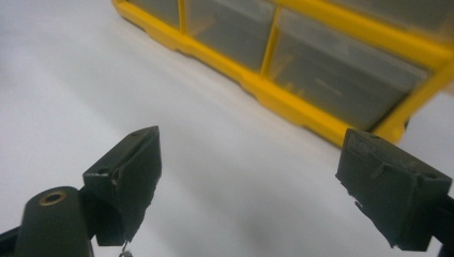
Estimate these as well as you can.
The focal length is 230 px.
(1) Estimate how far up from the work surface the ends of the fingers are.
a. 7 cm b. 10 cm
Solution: b
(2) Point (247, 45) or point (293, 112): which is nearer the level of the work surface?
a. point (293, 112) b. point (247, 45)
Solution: a
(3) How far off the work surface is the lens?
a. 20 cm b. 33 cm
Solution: a
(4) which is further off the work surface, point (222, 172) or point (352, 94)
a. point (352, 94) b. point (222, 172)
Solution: a
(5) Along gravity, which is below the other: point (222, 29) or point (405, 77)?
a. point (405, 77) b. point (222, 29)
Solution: b
